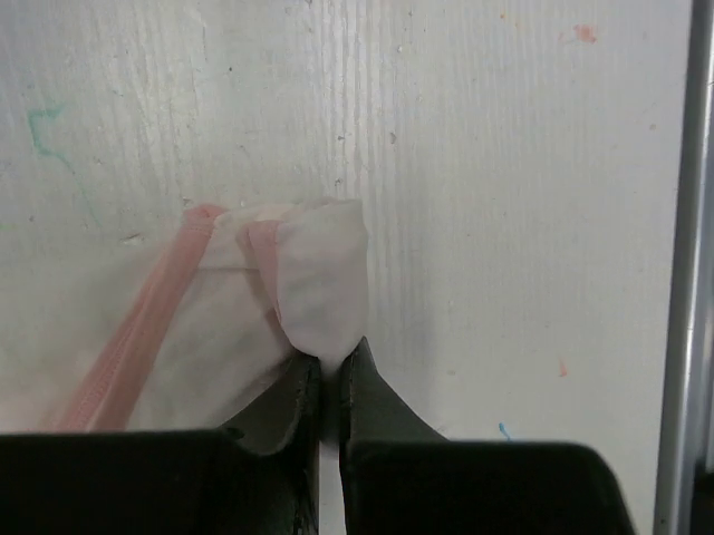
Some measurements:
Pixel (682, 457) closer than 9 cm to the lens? No.
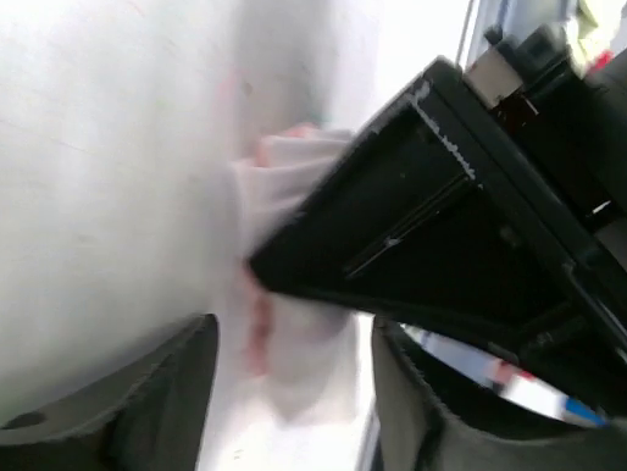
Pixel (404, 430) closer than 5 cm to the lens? No.
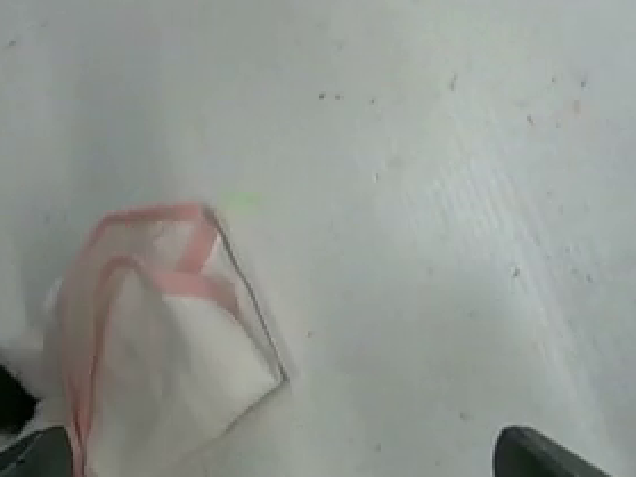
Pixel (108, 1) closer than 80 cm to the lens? Yes.
